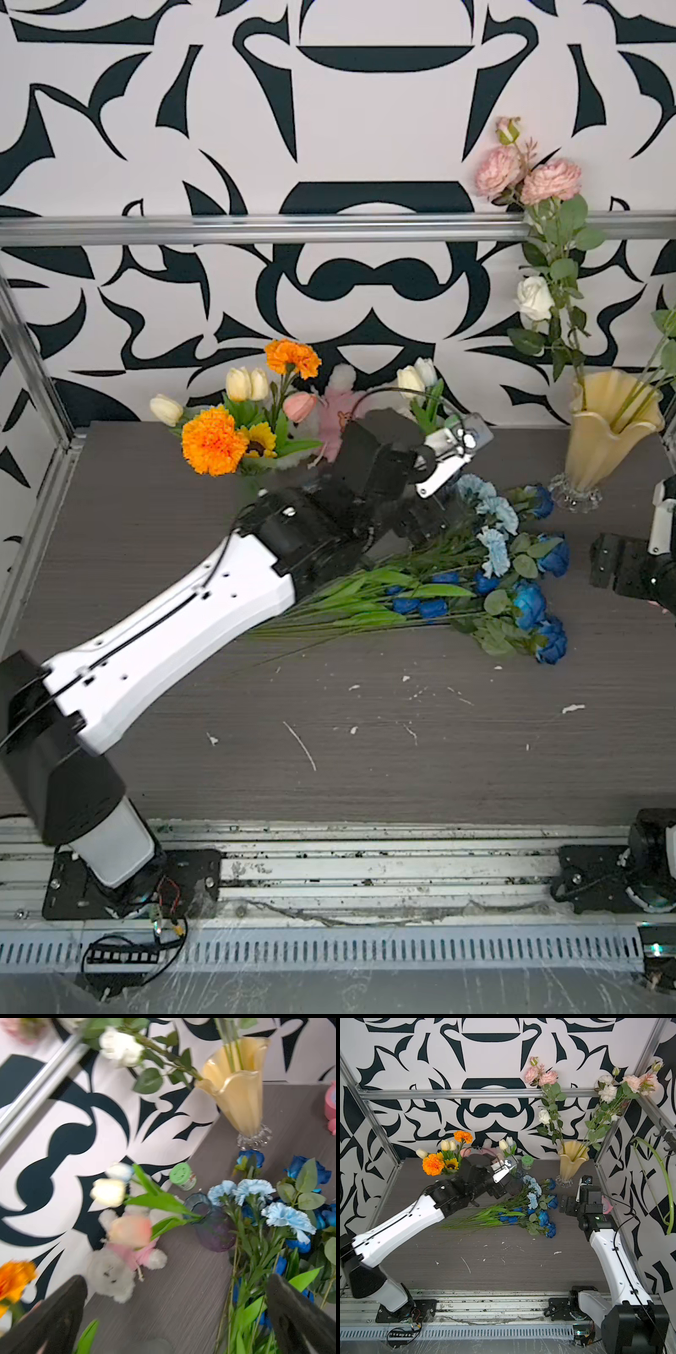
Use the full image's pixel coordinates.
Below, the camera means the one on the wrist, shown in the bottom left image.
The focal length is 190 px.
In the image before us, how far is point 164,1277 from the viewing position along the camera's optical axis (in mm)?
475

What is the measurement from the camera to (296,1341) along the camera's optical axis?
0.255 feet

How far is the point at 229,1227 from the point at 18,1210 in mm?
458

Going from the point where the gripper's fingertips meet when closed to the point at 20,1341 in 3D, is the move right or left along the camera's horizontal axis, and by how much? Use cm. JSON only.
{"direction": "left", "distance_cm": 4.9}

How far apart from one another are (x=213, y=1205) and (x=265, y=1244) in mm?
115

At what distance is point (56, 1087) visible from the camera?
1.282 feet

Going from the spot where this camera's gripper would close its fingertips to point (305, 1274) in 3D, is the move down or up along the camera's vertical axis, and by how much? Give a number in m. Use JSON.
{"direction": "down", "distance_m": 0.076}

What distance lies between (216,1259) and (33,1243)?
17.13 inches

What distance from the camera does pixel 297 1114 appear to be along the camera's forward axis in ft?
1.59

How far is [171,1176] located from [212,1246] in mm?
234

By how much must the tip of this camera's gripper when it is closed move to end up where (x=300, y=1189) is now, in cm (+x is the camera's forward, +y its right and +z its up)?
(20.7, 21.6, 4.3)

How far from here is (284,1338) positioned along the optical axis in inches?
3.19

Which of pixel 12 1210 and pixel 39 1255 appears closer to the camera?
pixel 12 1210

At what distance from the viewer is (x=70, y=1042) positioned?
0.35 metres

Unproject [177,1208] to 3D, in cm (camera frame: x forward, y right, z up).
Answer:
(31.8, 1.6, -3.6)

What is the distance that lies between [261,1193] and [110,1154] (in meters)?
0.38

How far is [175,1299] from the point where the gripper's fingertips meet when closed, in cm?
39.0

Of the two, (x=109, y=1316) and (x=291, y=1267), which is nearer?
(x=291, y=1267)

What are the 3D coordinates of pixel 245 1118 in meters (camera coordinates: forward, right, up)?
(0.423, 0.179, 0.145)

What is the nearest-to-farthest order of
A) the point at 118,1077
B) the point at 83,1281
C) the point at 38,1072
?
1. the point at 83,1281
2. the point at 38,1072
3. the point at 118,1077

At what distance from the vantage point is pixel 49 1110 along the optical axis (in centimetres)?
39.6

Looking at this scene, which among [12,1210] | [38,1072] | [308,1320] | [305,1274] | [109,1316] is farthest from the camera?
[109,1316]

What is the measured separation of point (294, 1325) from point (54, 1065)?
46.2 centimetres

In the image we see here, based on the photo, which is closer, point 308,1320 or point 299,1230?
point 308,1320

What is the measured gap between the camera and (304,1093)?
0.50 m

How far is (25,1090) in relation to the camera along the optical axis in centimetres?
34.0

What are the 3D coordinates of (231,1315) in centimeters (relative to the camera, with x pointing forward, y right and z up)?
(34.4, 11.7, -21.9)
